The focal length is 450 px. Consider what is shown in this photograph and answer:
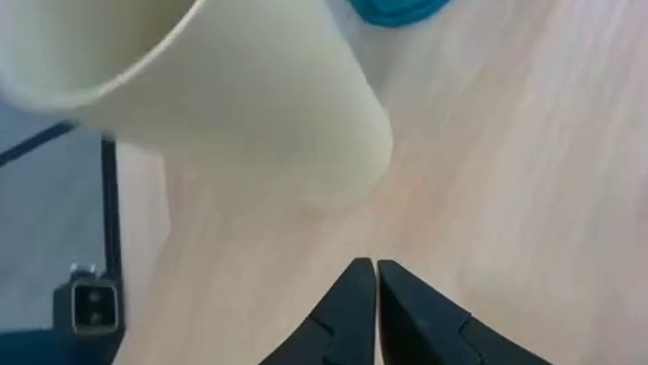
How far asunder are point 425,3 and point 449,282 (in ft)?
0.41

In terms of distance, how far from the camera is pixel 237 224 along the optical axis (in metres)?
0.23

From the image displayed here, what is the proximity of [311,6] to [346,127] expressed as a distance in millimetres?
45

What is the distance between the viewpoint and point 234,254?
8.83 inches

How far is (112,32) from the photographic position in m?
0.14

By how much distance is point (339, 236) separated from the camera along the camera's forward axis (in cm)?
20.2

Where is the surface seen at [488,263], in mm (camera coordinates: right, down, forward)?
(63, 31, 171)

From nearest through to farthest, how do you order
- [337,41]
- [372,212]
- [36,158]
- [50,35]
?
[50,35], [337,41], [372,212], [36,158]

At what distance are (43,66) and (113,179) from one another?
400 mm

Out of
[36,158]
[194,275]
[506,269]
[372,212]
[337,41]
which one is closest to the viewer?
[337,41]

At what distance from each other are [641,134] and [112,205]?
18.06 inches

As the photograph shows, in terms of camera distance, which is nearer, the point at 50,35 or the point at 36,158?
the point at 50,35

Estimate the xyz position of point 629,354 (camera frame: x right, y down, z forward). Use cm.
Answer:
(18.4, 10.3, 26.0)

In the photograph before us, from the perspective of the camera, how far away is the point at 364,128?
0.563 feet

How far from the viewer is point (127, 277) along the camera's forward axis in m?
0.44

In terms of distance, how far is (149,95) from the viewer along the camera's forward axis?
3.82 inches

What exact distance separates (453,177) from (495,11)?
7.8 cm

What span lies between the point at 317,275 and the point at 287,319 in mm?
24

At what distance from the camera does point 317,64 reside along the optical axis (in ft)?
0.43

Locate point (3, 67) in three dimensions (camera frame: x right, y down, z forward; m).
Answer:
(-0.074, -0.026, 0.108)

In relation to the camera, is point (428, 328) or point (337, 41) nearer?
point (428, 328)

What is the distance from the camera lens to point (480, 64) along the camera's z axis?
197 mm

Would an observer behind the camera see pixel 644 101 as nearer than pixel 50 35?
No
